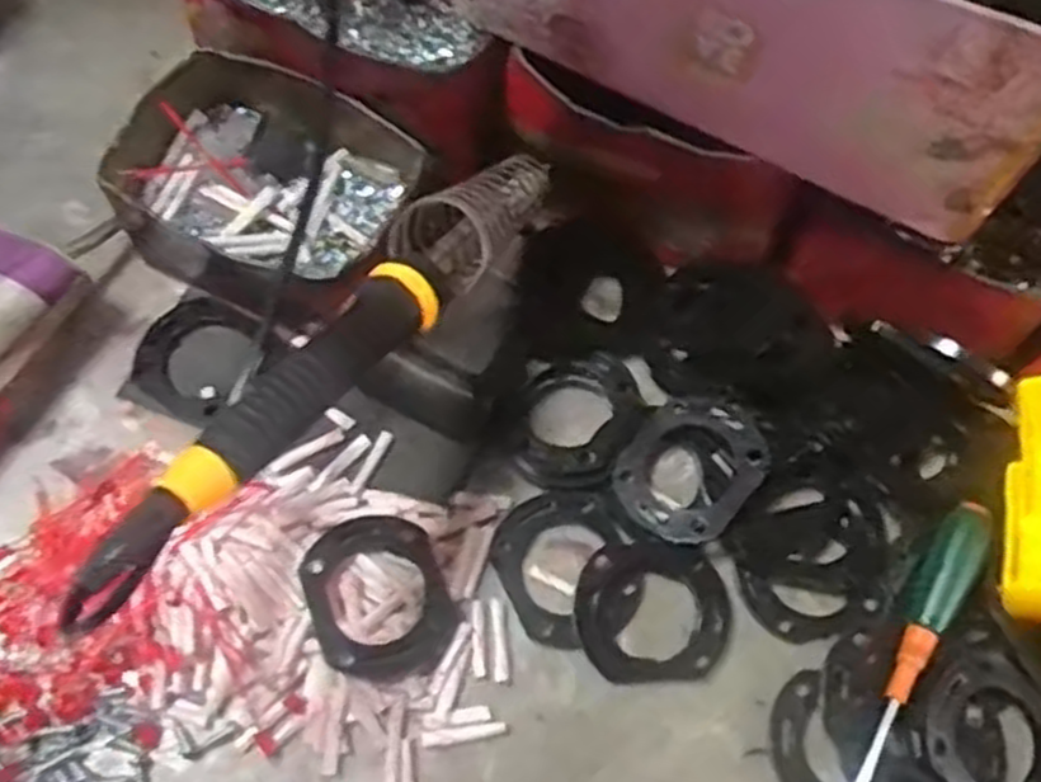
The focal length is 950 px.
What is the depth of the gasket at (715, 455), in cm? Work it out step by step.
Edges: (738, 408), (642, 528)
Actual span: about 6.0 cm
Span in pixels = sqrt((738 - 642)^2 + (528 - 408)^2) = 154 px
Depth = focal length * actual span / span in pixels = 950 * 6.0 / 154 = 37.0 cm
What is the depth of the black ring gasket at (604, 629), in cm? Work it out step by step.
Edges: (574, 612), (730, 612)
Actual span: about 5.8 cm
Span in pixels = 730 - 574 = 156 px
Depth = focal length * actual span / span in pixels = 950 * 5.8 / 156 = 35.3 cm
